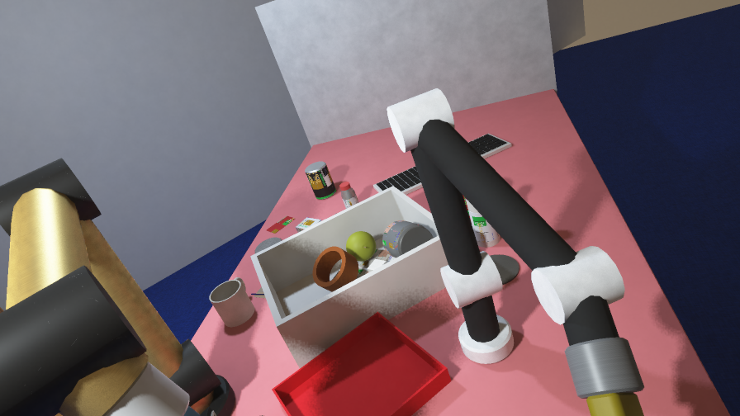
**Question:** Quick one: the bottle near <348, 195> or the mug near <234, 304>, which is farther out from the camera?
**Answer:** the bottle

**Question:** Quick one: the spot at pixel <483, 10> or the spot at pixel <127, 374>, which is farther out from the camera?
**Answer:** the spot at pixel <483, 10>

**Question:** Quick one: the spot at pixel <605, 340> or the spot at pixel <132, 303>, which is farther out from the camera?
**Answer:** the spot at pixel <132, 303>

